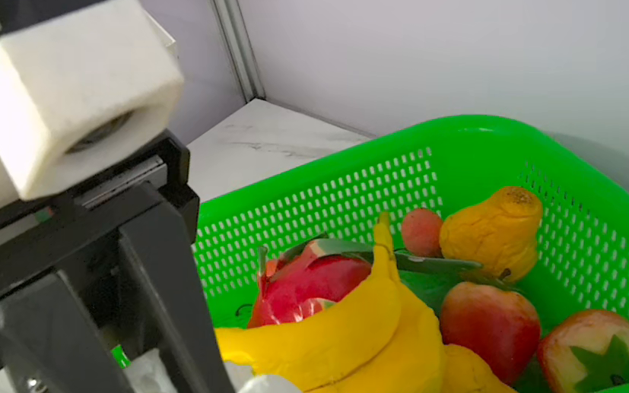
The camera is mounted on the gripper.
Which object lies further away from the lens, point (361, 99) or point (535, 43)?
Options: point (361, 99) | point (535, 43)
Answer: point (361, 99)
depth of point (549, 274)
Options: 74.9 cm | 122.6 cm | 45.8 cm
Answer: 45.8 cm
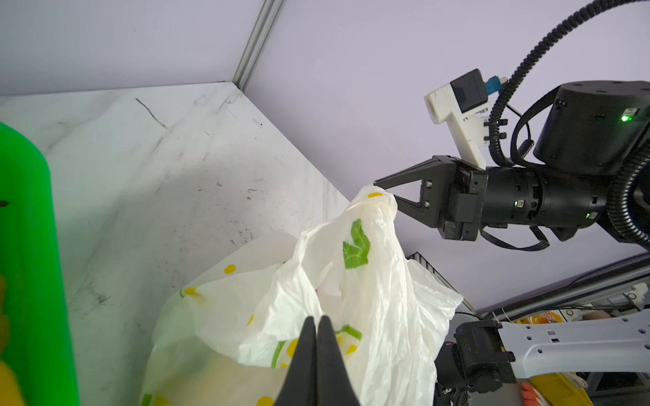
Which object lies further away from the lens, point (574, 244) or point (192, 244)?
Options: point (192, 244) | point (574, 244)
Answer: point (574, 244)
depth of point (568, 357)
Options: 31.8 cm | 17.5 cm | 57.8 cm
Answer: 31.8 cm
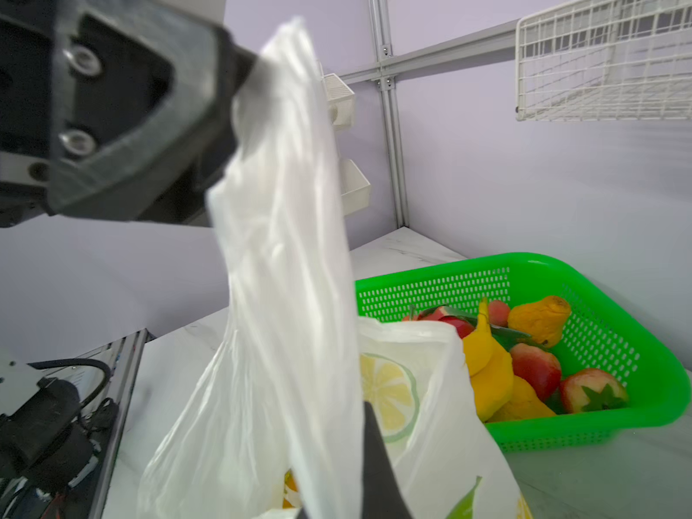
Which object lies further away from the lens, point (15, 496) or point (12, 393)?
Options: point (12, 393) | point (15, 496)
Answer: point (15, 496)
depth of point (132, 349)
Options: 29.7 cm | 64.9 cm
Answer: 64.9 cm
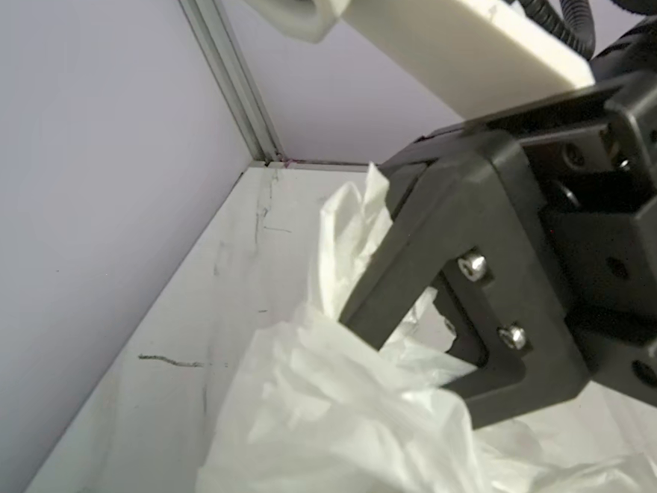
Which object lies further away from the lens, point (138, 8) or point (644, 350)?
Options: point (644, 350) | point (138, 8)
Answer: point (138, 8)
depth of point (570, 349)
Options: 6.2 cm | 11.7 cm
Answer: 11.7 cm
